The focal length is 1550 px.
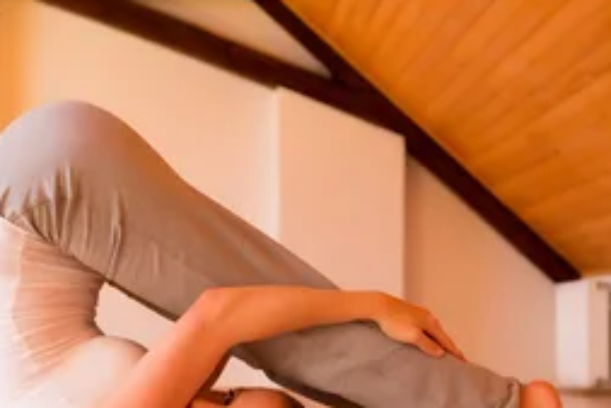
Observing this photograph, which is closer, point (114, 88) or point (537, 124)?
point (537, 124)

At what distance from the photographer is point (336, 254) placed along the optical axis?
845cm

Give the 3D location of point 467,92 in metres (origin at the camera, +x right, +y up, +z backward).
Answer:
(0.77, 0.52, -7.39)

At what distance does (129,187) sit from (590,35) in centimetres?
355

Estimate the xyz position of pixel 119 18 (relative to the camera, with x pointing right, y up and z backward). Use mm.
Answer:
(-1030, 1026, -8697)

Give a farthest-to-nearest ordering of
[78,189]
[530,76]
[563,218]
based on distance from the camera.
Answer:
[563,218], [530,76], [78,189]

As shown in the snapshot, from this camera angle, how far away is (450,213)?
8936 millimetres

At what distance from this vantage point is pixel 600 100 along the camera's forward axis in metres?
6.12

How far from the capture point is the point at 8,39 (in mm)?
8794

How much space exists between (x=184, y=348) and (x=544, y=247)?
6.96 m

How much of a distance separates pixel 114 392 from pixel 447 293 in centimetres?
682

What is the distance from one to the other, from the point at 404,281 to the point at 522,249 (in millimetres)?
755

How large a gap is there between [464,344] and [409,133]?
1338mm

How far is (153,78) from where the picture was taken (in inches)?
348

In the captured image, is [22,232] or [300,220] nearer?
[22,232]

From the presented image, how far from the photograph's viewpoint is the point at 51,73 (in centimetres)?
879

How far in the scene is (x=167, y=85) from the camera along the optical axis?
883 centimetres

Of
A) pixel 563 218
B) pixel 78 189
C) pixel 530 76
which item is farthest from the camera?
pixel 563 218

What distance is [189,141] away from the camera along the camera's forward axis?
8774 mm

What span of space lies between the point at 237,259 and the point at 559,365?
681 centimetres

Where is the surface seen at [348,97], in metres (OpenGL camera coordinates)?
(0.24, 0.58, -8.54)

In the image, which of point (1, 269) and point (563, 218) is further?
point (563, 218)

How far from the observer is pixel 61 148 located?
2.44 metres
